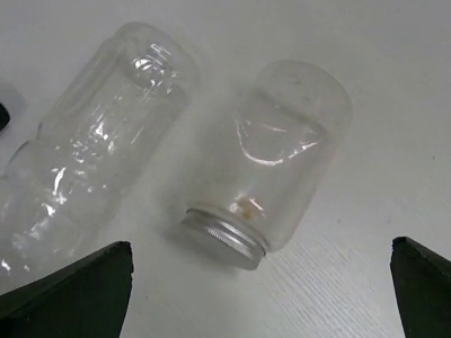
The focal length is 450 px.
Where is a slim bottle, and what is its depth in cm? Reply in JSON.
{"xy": [41, 216], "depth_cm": 24.7}
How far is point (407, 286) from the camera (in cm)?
13.1
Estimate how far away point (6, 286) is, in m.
0.240
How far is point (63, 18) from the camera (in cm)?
32.2
